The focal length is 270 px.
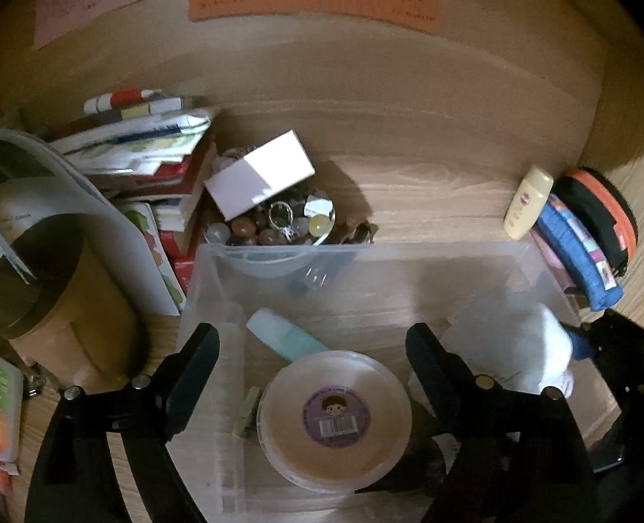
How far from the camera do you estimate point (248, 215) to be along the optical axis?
188 millimetres

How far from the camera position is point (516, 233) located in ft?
0.956

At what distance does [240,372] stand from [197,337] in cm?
8.8

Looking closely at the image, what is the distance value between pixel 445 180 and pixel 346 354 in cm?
24.5

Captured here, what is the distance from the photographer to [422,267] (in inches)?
7.23

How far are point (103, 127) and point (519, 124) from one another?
0.402 metres

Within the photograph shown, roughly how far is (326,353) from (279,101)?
0.196m

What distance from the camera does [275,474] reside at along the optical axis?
12.2cm

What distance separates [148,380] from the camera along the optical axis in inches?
2.73

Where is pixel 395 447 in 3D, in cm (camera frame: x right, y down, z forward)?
(3.1, 7.8, 9.1)

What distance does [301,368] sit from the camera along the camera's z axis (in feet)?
0.370

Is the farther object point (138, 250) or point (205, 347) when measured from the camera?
point (138, 250)

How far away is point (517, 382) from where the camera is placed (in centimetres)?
9.3

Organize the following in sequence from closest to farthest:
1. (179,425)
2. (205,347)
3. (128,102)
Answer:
(179,425), (205,347), (128,102)

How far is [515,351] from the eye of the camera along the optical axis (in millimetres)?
103

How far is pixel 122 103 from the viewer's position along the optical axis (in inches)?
5.68

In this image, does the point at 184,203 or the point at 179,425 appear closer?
the point at 179,425

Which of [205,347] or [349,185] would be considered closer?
[205,347]

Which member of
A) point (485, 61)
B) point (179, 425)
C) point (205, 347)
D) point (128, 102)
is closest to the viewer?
point (179, 425)

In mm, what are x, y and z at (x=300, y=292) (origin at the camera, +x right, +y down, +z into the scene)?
(-16, 24, 205)

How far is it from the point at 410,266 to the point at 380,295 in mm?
42

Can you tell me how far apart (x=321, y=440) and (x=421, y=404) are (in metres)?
0.104

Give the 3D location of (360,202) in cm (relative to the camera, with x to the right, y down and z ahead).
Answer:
(4.2, -6.3, 28.4)
